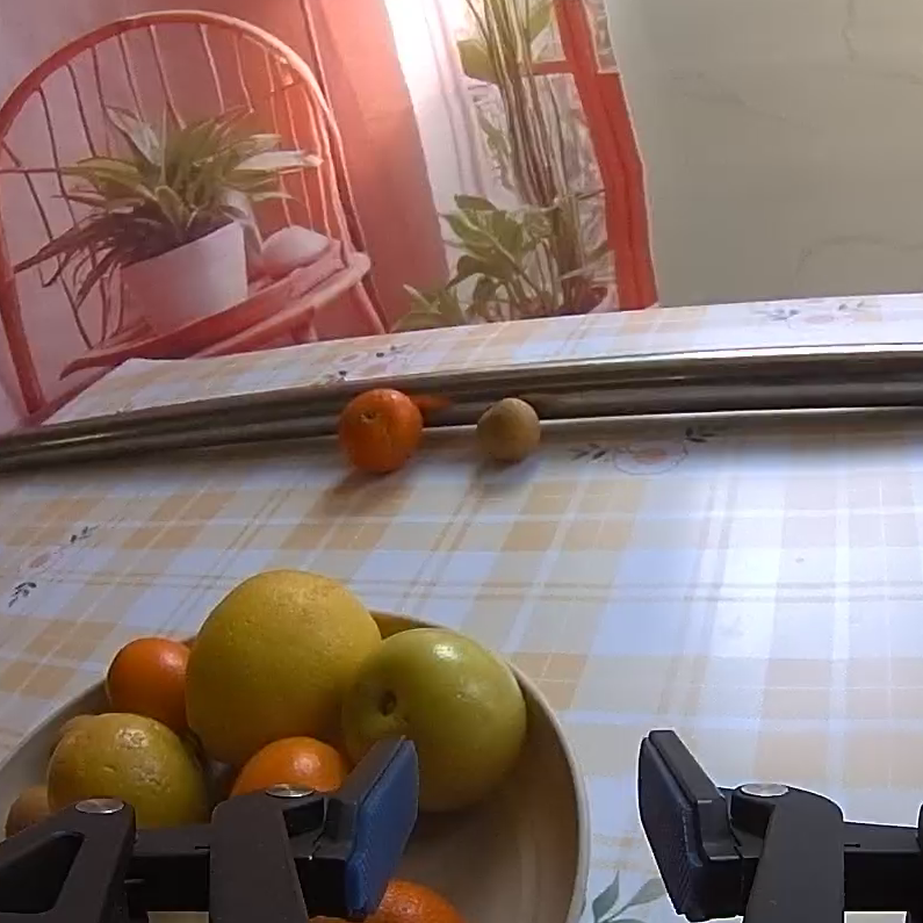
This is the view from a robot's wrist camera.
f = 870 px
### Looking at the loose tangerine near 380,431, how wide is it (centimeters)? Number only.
4

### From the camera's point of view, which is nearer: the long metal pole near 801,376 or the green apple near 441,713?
green apple

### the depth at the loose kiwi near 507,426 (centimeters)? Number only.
37

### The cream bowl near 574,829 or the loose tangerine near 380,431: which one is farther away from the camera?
loose tangerine

